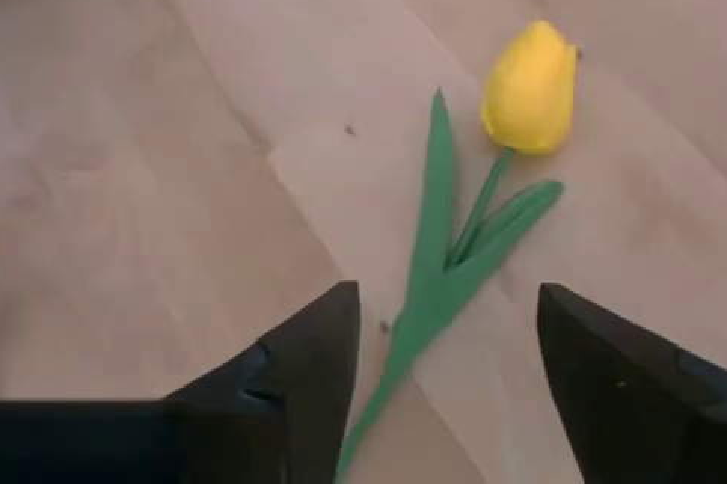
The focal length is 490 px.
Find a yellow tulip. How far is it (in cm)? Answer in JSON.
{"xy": [531, 88], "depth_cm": 17.4}
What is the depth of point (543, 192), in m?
0.190
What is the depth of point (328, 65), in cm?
22.2
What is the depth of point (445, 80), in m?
0.211
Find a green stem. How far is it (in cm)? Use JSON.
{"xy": [427, 296], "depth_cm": 18.2}
